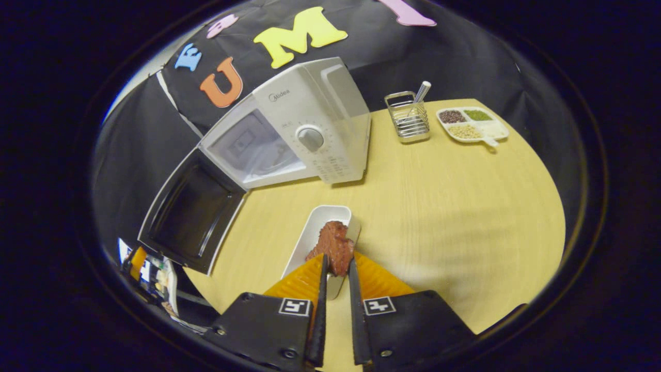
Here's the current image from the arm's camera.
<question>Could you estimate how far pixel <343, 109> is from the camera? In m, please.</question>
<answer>It's roughly 0.260 m from the lens.</answer>
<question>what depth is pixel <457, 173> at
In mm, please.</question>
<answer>About 235 mm from the camera.</answer>
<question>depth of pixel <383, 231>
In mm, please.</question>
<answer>241 mm, roughly.</answer>
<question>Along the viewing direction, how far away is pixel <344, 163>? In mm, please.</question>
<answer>285 mm from the camera.</answer>
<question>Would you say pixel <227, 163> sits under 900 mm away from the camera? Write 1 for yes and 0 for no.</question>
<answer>1</answer>
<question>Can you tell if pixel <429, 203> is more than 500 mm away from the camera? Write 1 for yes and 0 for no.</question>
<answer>0</answer>
